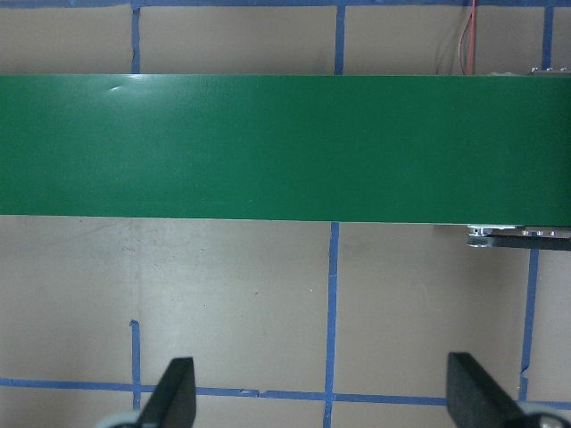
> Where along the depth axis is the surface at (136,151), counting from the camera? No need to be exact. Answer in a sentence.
From the look of it, the surface at (136,151) is 431 mm from the camera.
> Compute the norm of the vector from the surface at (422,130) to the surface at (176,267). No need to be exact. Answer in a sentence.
The Euclidean distance from the surface at (422,130) to the surface at (176,267) measures 328 mm.
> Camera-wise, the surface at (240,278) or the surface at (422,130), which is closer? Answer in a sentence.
Of the two, the surface at (240,278) and the surface at (422,130), the one nearest the camera is the surface at (422,130).
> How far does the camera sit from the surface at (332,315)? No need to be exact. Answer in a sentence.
The surface at (332,315) has a depth from the camera of 508 mm.
